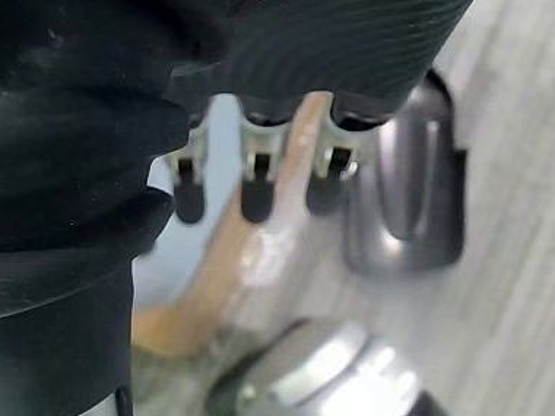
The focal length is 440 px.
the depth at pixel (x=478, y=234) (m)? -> about 0.618m
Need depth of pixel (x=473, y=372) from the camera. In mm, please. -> about 582mm
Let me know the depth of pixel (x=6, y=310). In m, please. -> about 0.055m
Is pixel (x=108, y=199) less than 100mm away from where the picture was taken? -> yes
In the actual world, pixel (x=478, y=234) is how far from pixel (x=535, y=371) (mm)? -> about 182mm
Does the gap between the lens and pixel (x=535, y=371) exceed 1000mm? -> no
